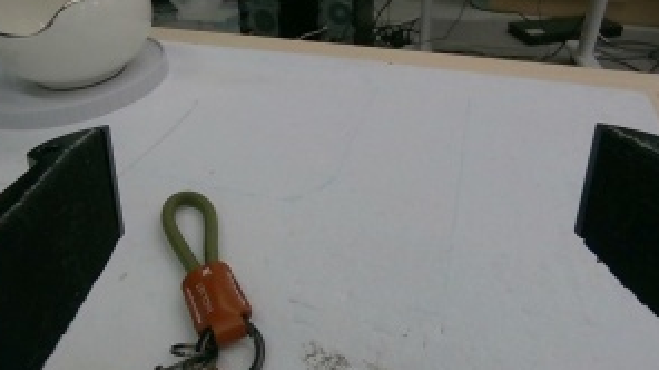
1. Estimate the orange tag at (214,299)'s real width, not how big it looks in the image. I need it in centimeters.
2.3 cm wide.
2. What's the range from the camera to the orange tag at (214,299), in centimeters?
Depth: 20.5 cm.
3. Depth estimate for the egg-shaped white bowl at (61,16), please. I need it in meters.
Somewhere near 0.336 m.
